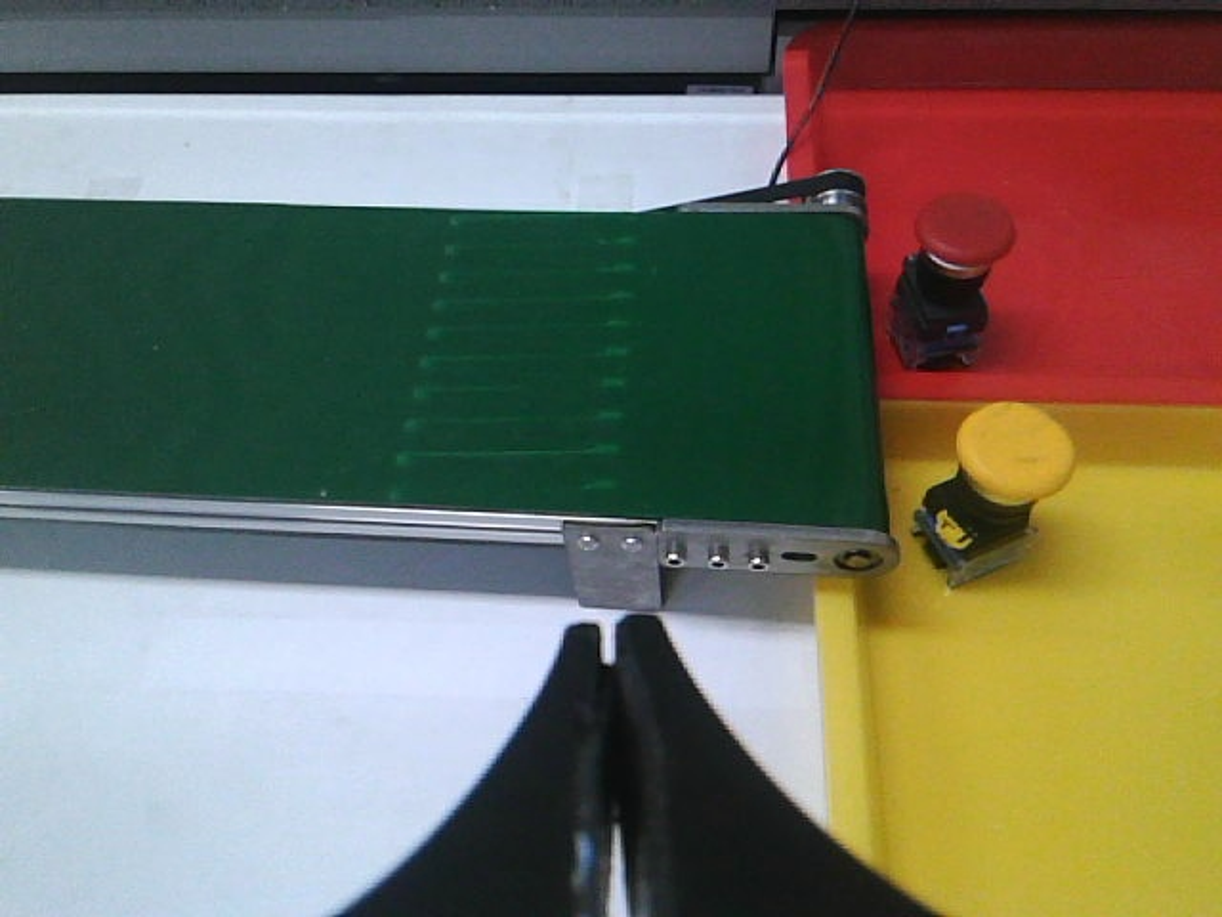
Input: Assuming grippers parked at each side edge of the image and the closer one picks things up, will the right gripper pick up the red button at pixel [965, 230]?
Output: Yes.
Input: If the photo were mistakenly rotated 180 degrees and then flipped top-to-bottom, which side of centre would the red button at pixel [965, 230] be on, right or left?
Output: Left.
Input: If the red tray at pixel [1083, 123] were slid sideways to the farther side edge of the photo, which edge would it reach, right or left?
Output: Left.
